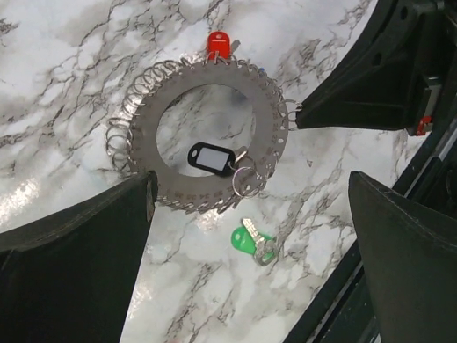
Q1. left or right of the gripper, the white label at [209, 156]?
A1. Left.

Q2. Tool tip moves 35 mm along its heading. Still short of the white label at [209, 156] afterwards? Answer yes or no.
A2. Yes.

